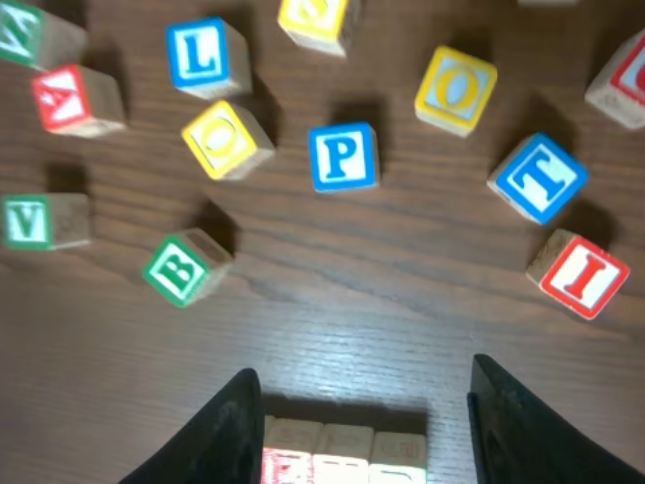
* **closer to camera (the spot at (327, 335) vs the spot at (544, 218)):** The spot at (544, 218).
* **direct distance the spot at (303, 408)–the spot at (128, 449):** 127 millimetres.
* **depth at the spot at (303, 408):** 263 millimetres.
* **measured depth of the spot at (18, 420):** 314 millimetres.
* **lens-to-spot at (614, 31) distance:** 199 millimetres.
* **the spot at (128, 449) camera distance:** 296 millimetres.
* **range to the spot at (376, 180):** 228 millimetres.
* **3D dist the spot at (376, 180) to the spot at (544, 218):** 84 millimetres.
